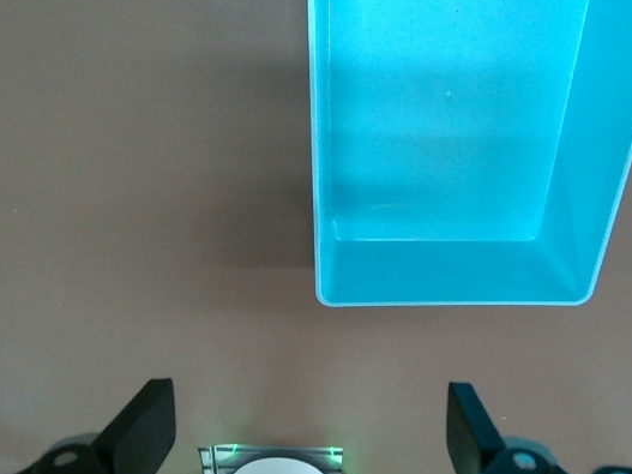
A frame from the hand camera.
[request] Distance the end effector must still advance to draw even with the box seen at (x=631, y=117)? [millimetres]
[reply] about 187 mm
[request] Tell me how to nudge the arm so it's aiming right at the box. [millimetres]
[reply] 222 mm to the right, then 118 mm up
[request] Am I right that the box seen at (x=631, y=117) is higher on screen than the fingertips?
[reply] yes
